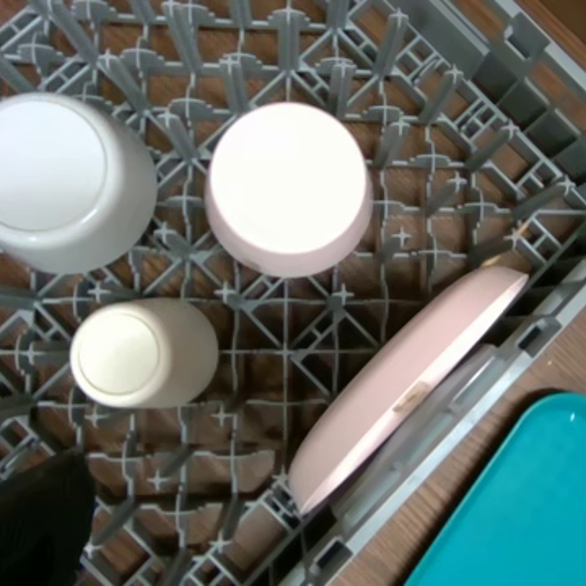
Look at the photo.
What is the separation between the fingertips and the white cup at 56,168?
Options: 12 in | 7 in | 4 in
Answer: 12 in
